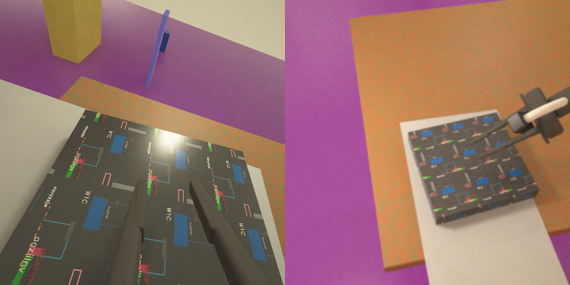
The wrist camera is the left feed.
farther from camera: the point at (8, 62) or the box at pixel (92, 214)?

the point at (8, 62)

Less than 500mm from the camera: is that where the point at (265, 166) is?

yes

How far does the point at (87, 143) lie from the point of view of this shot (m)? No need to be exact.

0.17m

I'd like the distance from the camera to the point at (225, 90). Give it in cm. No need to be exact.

213cm

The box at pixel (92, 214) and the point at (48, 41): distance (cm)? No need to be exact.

233cm

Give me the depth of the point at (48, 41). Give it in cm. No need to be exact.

190cm

